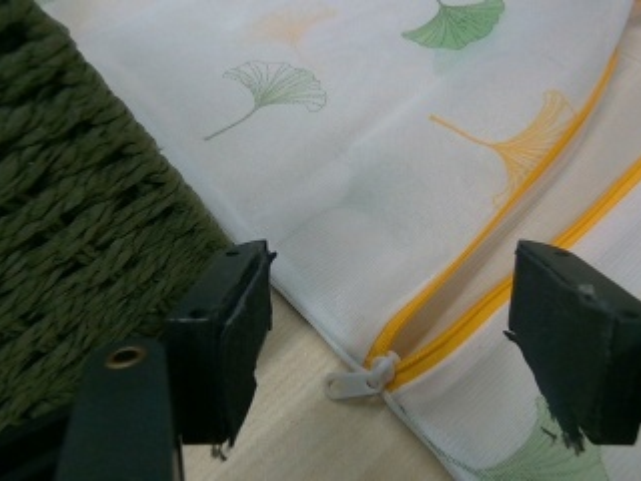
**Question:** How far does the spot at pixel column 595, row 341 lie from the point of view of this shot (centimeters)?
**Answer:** Roughly 6.6 centimeters.

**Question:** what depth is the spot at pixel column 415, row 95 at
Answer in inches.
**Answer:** I'd say 7.7 inches.

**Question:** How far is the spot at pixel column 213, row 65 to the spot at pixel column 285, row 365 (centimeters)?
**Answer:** Straight line: 15.9 centimeters.

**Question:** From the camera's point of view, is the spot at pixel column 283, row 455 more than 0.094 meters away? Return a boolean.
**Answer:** true

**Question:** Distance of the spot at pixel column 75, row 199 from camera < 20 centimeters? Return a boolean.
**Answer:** true

